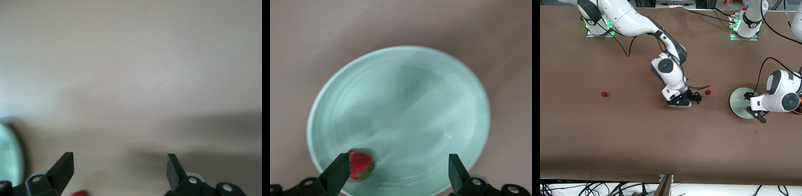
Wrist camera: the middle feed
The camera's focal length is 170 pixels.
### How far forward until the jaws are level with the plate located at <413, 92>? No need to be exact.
3 centimetres

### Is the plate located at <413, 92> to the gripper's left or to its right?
right

